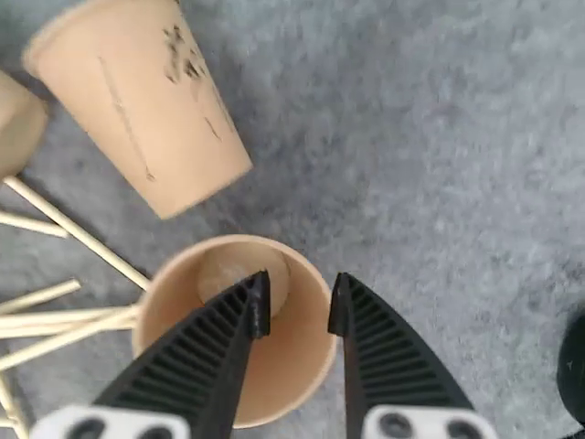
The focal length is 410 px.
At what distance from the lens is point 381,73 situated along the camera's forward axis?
0.787 feet

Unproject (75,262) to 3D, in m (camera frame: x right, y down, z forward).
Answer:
(-0.127, 0.024, 0.232)

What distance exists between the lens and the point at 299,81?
23.6 centimetres

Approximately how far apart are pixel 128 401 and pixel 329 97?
0.198 meters

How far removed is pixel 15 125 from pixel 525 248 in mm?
290

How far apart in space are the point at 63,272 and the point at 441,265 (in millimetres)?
219

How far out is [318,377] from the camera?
6.42 inches

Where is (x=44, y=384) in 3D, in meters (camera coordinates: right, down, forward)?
(-0.147, 0.094, 0.236)

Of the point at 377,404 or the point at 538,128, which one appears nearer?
the point at 377,404

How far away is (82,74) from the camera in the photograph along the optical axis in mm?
164

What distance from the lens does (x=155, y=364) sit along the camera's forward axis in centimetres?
8.8

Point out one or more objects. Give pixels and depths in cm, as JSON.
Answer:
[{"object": "upright cup", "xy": [292, 357], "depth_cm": 19.2}]

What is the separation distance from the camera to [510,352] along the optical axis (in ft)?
0.851

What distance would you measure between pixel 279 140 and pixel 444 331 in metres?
0.154

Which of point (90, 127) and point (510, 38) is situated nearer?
point (90, 127)

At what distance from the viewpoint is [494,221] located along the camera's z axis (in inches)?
9.92

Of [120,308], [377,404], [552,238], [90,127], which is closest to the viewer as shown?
[377,404]

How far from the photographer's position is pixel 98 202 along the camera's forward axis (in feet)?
0.760
